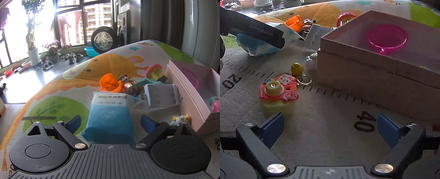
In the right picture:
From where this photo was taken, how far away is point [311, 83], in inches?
10.1in
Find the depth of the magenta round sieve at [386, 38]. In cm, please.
34.2cm
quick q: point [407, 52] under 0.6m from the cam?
yes
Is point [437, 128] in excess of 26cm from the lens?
no
